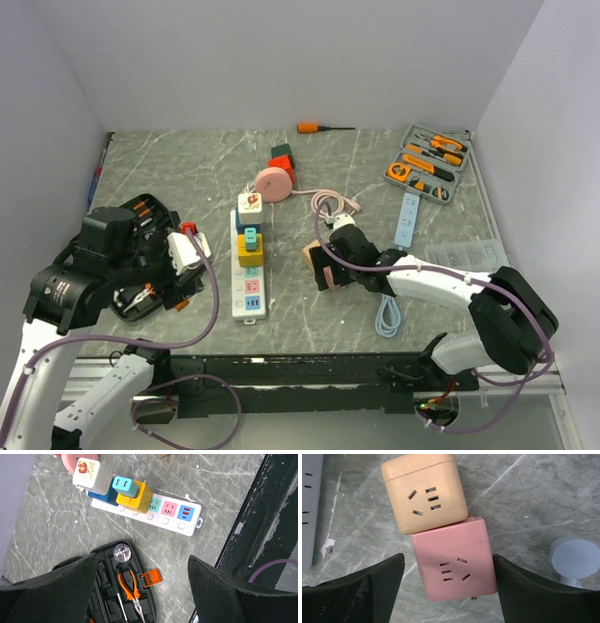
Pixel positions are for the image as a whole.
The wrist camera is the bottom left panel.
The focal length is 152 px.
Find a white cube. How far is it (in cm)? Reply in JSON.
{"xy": [92, 475], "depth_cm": 30.5}
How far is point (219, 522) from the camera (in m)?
0.369
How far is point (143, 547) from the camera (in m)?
0.426
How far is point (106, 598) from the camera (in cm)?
43.7
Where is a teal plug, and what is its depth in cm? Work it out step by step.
Position in the image: (123, 486)
Opposite edges: (112, 483), (138, 489)
Span in the image = sqrt((138 - 112)^2 + (489 - 483)^2) = 27 px
Real span: about 5.4 cm
Depth = focal length * real span / span in the image = 152 * 5.4 / 27 = 30.4 cm
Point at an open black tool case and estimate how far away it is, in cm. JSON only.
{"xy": [109, 594], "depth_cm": 44.4}
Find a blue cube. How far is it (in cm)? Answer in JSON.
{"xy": [106, 497], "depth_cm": 36.1}
